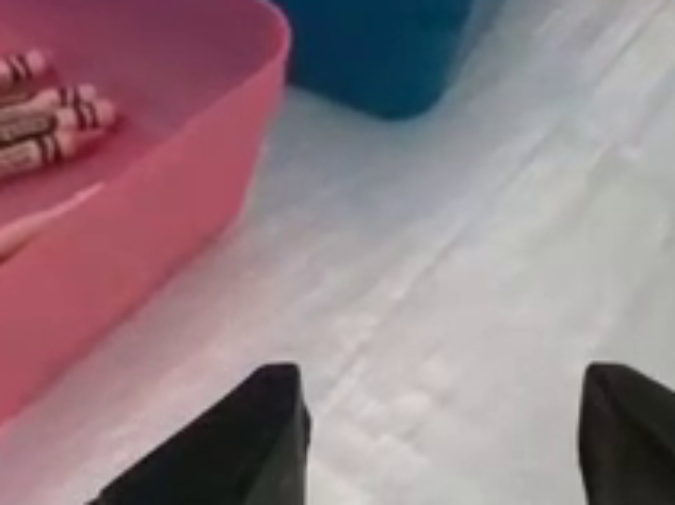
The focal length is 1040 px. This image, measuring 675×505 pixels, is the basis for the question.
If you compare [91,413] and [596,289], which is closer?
[91,413]

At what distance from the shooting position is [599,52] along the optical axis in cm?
41.1

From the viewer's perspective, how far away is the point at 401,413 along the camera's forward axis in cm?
29.0

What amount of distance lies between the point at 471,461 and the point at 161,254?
10.2 cm

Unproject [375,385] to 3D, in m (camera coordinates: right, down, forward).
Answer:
(0.011, 0.037, 0.294)

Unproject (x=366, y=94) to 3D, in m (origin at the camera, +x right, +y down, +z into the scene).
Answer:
(0.010, -0.055, 0.358)

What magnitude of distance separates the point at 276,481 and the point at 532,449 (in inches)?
8.50

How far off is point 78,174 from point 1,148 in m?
0.024

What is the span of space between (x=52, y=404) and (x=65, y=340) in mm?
21

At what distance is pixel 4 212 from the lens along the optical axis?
1.015ft

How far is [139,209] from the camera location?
0.844 feet

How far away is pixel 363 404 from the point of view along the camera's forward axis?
0.951ft

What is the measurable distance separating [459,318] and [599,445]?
21.7 cm

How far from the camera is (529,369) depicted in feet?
1.006

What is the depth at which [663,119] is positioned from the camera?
39.0 cm

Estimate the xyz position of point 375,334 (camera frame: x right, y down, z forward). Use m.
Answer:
(0.011, 0.024, 0.306)

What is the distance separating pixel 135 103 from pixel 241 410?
26.5 centimetres

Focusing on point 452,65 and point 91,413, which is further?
point 452,65

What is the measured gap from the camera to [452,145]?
1.188ft

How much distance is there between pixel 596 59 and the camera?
0.409 meters
